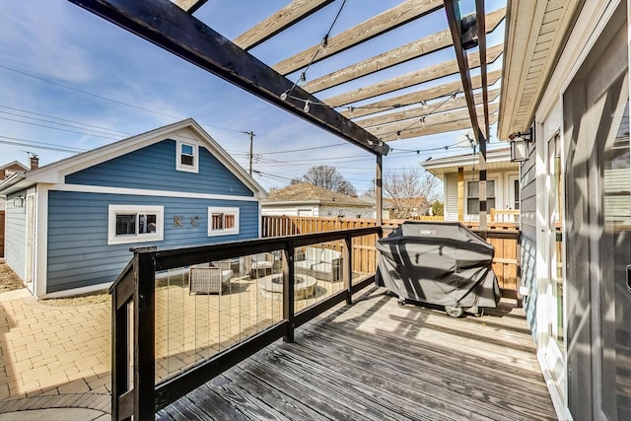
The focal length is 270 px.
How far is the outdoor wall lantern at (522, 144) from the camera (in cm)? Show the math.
Edge pixels: (520, 132), (520, 162)
Real size ≈ 34.7 cm
Size in the image = 162 - 132 = 30 px
Depth = focal length · real size / size in the image = 270 · 34.7 / 30 = 312.3 cm
